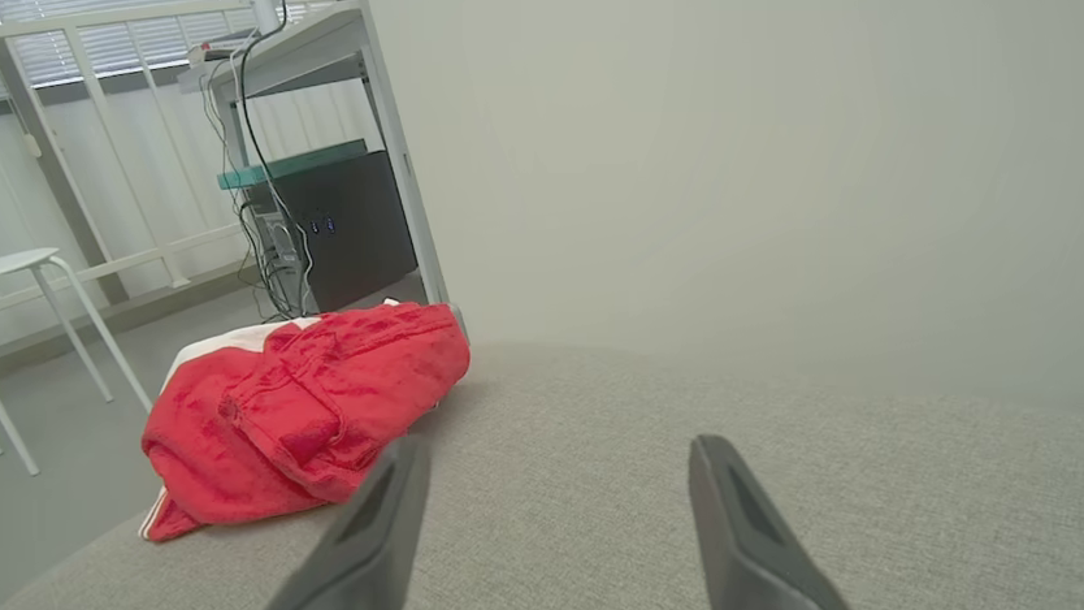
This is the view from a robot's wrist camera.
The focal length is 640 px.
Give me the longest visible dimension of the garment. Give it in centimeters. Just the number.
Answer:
19.7
